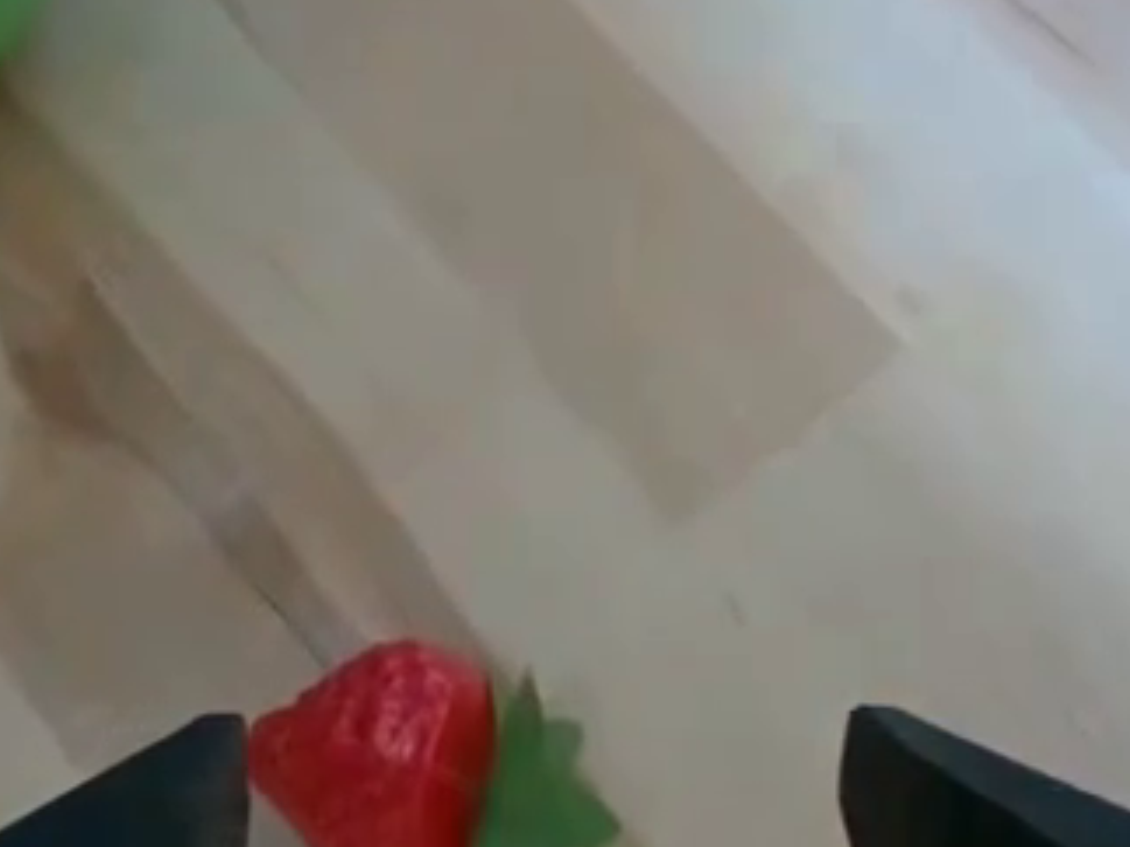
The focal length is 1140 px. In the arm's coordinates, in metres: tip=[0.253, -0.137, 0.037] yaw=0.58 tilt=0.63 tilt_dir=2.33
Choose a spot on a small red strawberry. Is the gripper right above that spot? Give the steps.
Small red strawberry: pixel (383, 768)
Going straight down, the gripper lands at: (582, 792)
Gap right in the image ~ -0.022 m
Gap up in the image ~ 0.003 m
Image right, in the arm's axes = (cos(yaw), sin(yaw)) = (cos(0.58), sin(0.58)) = (0.836, 0.548)
Image up, in the arm's axes = (-sin(yaw), cos(yaw)) = (-0.548, 0.836)
Move = gap right * image right + gap up * image up = -0.022 * (0.836, 0.548) + 0.003 * (-0.548, 0.836) = (-0.020, -0.010) m
New position = tip + move = (0.253, -0.137) + (-0.020, -0.010) = (0.233, -0.147) m
Distance to move = sqrt((-0.020)**2 + (-0.010)**2) = 0.022 m
Lined up (within 0.02 m)? 0.022 >= 0.02, so no
